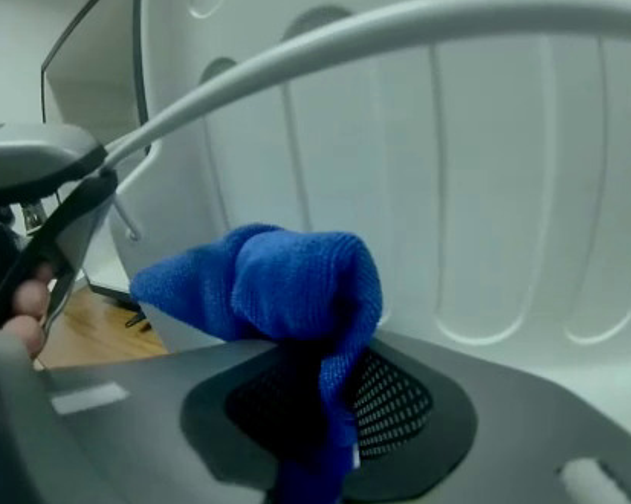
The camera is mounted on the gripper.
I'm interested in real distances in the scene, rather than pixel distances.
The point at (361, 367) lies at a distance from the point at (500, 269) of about 66 mm.
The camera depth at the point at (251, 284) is 84 mm.
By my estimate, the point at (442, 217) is 74 mm from the camera.
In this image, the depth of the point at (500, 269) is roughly 72 mm.
